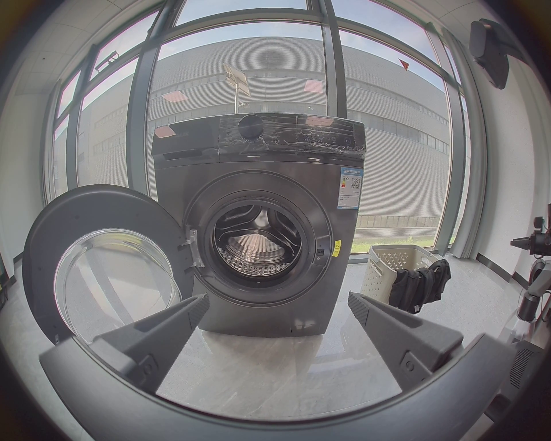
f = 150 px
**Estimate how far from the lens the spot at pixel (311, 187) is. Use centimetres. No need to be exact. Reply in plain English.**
The depth of the spot at pixel (311, 187) is 36cm.

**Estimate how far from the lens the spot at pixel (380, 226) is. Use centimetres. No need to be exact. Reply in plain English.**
The depth of the spot at pixel (380, 226) is 111cm.

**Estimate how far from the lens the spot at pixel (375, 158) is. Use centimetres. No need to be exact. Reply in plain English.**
The depth of the spot at pixel (375, 158) is 94cm.

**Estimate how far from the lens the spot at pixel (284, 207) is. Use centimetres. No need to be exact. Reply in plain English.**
The depth of the spot at pixel (284, 207) is 39cm.

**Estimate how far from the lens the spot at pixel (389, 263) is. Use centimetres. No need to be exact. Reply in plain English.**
The depth of the spot at pixel (389, 263) is 72cm.

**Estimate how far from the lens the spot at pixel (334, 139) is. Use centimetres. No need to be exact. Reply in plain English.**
The depth of the spot at pixel (334, 139) is 32cm.

